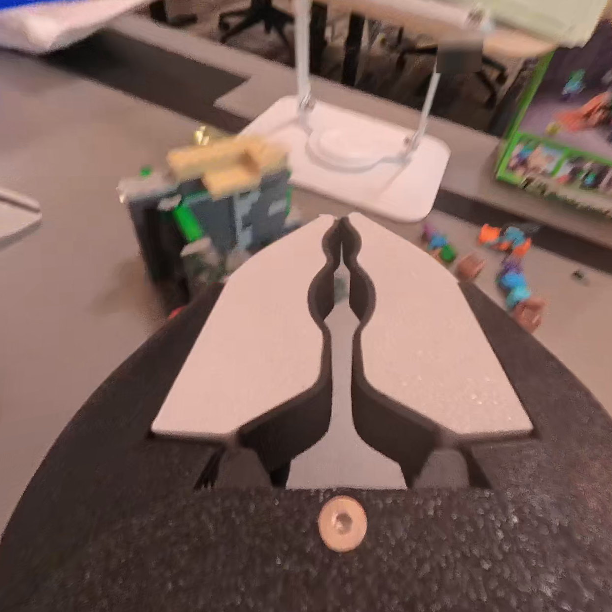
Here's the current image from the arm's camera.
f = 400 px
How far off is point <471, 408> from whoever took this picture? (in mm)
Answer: Point <471, 408> has a depth from the camera of 69 mm.
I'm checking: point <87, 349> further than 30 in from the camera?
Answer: no
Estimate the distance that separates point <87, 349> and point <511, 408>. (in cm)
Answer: The 3D distance between point <87, 349> and point <511, 408> comes to 27.7 cm.
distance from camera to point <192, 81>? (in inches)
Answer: The depth of point <192, 81> is 19.7 in.
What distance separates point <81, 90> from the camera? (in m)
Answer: Along the camera's viewing axis, point <81, 90> is 0.463 m out.
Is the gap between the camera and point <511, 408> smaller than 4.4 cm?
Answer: no
